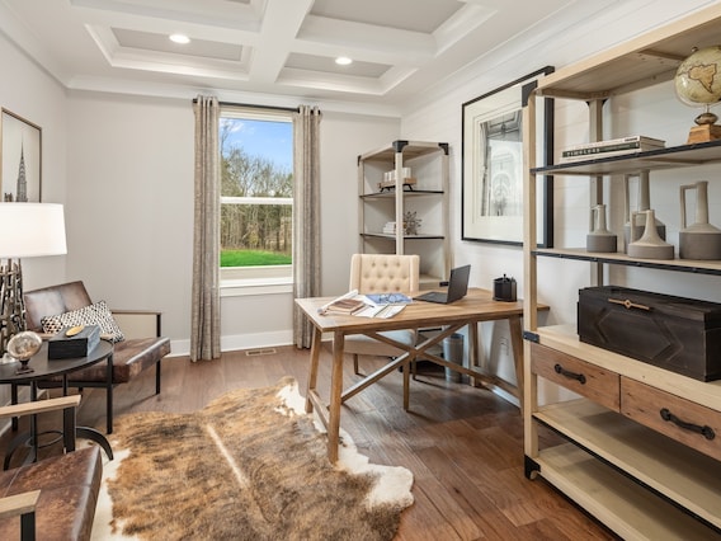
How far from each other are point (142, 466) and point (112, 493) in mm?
233

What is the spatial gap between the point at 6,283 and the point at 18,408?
0.81 meters

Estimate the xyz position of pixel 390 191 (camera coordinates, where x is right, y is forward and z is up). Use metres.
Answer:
(0.30, 4.37, 0.81)

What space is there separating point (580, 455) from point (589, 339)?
0.67 metres

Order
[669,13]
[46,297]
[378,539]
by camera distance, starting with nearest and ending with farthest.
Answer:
[378,539]
[669,13]
[46,297]

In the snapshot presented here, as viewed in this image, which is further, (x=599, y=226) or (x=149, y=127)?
(x=149, y=127)

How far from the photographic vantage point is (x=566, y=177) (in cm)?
273

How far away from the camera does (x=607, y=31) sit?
2.46m

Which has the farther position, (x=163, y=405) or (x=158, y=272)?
(x=158, y=272)

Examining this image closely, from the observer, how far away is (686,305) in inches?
66.8

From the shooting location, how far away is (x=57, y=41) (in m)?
2.95

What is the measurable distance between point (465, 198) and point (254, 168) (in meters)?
2.27

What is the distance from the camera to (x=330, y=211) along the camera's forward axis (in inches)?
183

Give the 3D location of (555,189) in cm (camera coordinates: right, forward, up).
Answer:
(126, 282, 52)

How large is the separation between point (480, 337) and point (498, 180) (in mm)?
1284

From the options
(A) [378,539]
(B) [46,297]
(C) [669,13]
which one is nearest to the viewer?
(A) [378,539]

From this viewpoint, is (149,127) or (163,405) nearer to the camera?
(163,405)

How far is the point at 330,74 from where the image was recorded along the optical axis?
13.4ft

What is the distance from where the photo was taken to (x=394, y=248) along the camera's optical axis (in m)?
4.79

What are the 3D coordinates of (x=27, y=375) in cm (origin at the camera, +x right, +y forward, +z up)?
(-158, 197, -50)

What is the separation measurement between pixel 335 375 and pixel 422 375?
1.59 metres

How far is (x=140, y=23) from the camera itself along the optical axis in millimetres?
2719

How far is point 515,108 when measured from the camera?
3112mm
